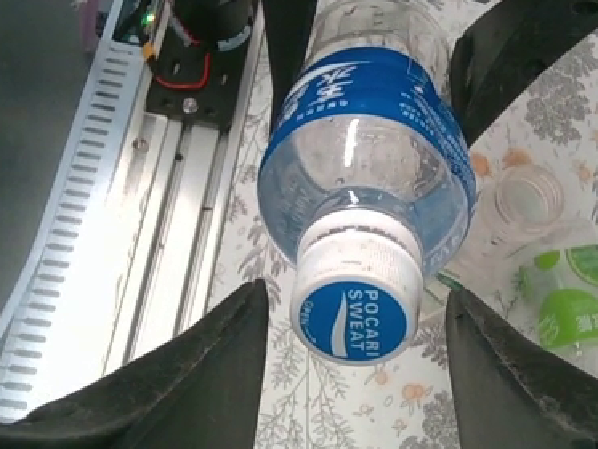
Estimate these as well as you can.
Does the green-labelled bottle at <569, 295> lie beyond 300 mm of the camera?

Yes.

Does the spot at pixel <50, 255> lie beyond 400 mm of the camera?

Yes.

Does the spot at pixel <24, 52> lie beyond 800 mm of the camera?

No.

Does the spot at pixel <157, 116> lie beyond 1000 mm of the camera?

No.

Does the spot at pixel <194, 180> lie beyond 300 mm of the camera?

Yes.

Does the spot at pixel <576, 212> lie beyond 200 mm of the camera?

Yes.

